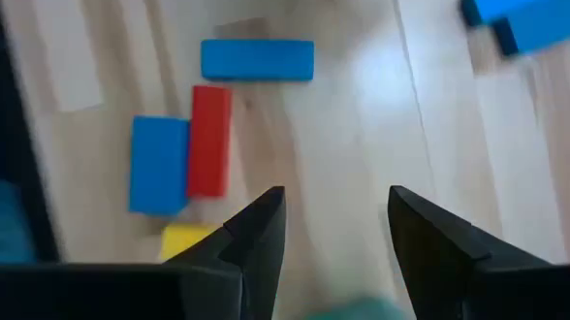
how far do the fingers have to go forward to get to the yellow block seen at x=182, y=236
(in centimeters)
The yellow block seen at x=182, y=236 is 8 cm ahead.

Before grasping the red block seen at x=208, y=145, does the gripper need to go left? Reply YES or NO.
YES

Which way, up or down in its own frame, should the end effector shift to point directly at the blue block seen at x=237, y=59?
In the gripper's own frame, the vertical direction toward the blue block seen at x=237, y=59 is up.

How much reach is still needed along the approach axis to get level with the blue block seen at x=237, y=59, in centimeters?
It's 12 cm.

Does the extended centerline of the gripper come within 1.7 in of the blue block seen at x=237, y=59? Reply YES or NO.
NO

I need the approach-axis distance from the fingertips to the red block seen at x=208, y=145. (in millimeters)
98 mm in the pointing direction.

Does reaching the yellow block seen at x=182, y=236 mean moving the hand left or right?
Easy: left.

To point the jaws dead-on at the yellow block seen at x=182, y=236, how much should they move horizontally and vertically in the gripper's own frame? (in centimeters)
Move 9 cm to the left and 7 cm down.

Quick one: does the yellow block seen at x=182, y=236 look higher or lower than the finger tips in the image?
The yellow block seen at x=182, y=236 is lower in the image.

